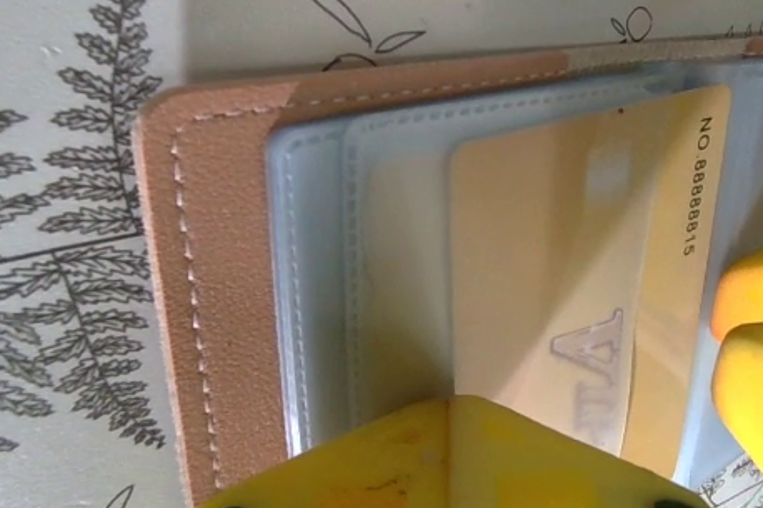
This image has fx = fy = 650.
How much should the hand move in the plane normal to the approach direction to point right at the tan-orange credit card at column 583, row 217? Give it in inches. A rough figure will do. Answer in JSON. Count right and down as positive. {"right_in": 1, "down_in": -1}
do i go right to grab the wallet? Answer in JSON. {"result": false}
